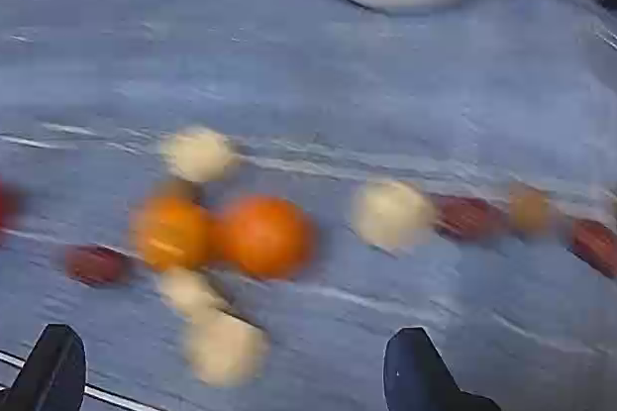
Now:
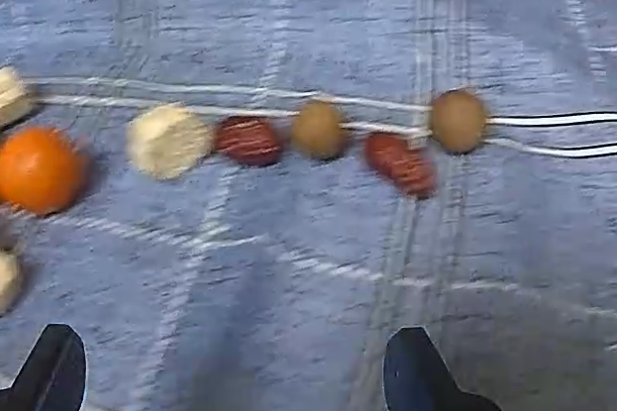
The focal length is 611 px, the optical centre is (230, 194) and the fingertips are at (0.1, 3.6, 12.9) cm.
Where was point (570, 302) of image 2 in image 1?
out of view
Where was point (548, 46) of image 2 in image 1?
out of view
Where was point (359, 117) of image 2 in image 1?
[557, 202]
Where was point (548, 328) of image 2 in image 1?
out of view
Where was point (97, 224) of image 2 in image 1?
[331, 293]
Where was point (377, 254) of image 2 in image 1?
[584, 328]
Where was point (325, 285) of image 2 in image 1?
[541, 355]
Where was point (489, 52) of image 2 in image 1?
out of view
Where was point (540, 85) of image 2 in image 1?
out of view
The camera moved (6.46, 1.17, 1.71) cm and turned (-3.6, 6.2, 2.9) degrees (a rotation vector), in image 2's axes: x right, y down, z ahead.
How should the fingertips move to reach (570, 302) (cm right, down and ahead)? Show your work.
In image 1: out of view, so can't triangulate
Estimated depth ≈ 16.6 cm
Right of the camera ≈ 10.5 cm
Down from the camera ≈ 3.3 cm
Offset = (right, down, depth) - fingertips = (10.5, 3.3, 16.6) - (0.1, 3.6, 12.9) = (10.4, -0.3, 3.7) cm
Is that point where the fingertips would close? no
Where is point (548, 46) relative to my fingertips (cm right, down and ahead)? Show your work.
In image 1: out of view, so can't triangulate
Estimated depth ≈ 24.0 cm
Right of the camera ≈ 14.1 cm
Down from the camera ≈ -6.6 cm
Offset = (right, down, depth) - fingertips = (14.1, -6.6, 24.0) - (0.1, 3.6, 12.9) = (14.0, -10.2, 11.1) cm
Is that point where the fingertips would close? no
